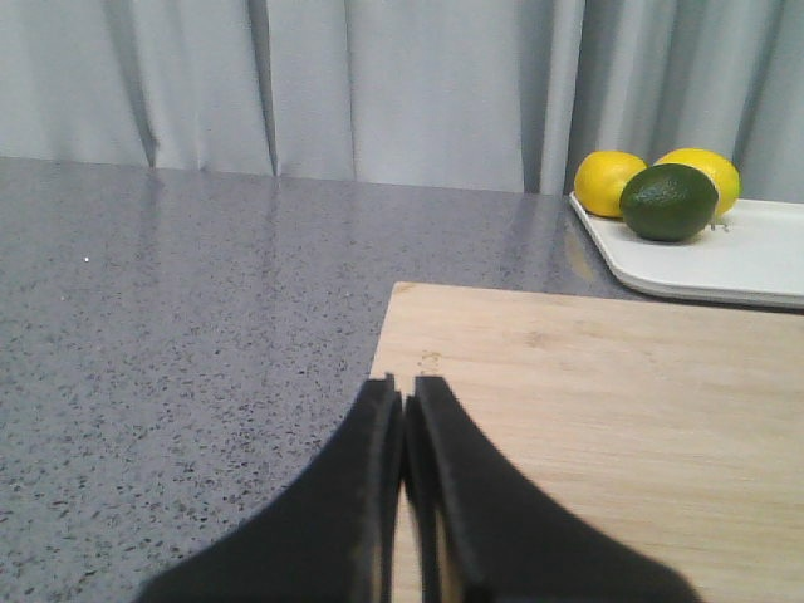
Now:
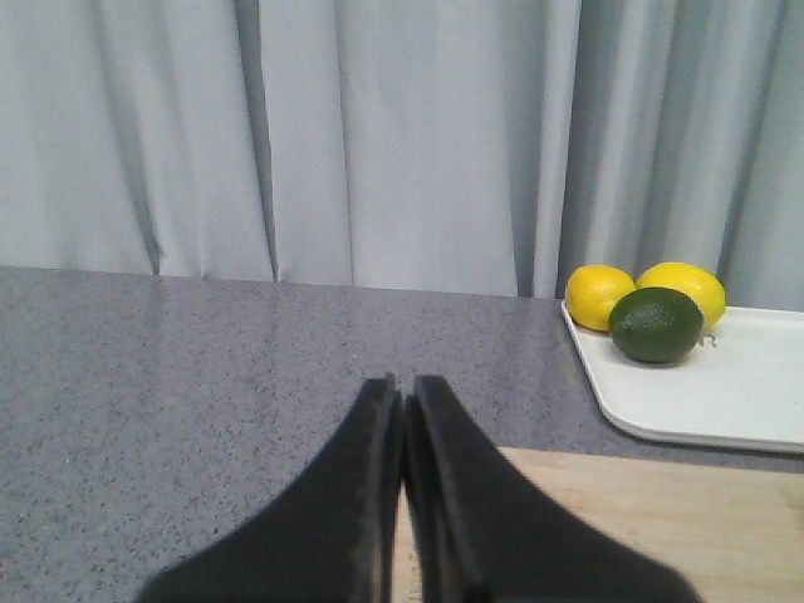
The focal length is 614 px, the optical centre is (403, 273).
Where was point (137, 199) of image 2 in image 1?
[131, 87]
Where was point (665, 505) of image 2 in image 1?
[680, 335]
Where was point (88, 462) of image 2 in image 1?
[83, 302]
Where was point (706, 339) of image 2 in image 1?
[718, 226]
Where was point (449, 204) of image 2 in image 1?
[455, 93]
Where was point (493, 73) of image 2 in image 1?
out of view
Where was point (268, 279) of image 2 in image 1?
[267, 172]
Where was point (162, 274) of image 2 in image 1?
[158, 166]
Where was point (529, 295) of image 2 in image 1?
[536, 191]
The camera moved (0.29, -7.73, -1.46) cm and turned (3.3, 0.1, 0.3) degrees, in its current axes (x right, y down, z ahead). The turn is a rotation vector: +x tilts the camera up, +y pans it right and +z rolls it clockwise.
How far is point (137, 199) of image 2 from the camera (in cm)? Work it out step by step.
Same point in image 1: (131, 87)
Lens distortion: small
With the camera's turn undone = (131, 87) rotated by (-3.3, -0.1, -0.3) degrees = (133, 126)
Shift in y = 126 - 199 = -73 px
Pixels from centre = 126 - 273 = -147 px
Depth = (focal length * move down - pixels from centre * move ahead) / shift = (614 * (-7.73) - (-147) * (-1.46)) / (-73) = (-4746.22 - 214.62) / (-73) = -4960.84 / (-73) = 68.0 cm
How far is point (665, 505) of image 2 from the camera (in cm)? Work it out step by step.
Same point in image 1: (680, 335)
Lens distortion: small
With the camera's turn undone = (680, 335) rotated by (-3.3, -0.1, -0.3) degrees = (681, 369)
Shift in y = 369 - 505 = -136 px
Pixels from centre = 369 - 273 = 96 px
Depth = (focal length * move down - pixels from centre * move ahead) / shift = (614 * (-7.73) - 96 * (-1.46)) / (-136) = (-4746.22 - (-140.16)) / (-136) = -4606.06 / (-136) = 33.9 cm
